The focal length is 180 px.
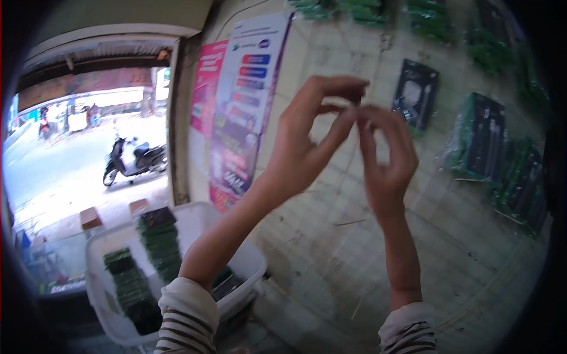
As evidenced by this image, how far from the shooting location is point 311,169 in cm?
15.5

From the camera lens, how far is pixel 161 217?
2.036 feet

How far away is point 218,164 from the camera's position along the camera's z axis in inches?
39.26

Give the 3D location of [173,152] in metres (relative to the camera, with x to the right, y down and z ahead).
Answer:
(-0.881, -0.148, 1.290)

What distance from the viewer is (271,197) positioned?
180mm

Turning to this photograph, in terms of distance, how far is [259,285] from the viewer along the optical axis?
3.456ft

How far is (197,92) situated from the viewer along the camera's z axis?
1.057m

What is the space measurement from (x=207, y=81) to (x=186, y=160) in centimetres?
69.0

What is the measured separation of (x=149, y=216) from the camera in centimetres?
60.1

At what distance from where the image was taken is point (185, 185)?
1.470 metres

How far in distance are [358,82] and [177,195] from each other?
1.726 metres

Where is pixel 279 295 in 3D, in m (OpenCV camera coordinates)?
(-0.015, 0.770, 0.919)

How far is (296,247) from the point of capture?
2.374 ft

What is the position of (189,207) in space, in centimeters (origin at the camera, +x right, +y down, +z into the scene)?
(-46.4, 18.7, 82.1)
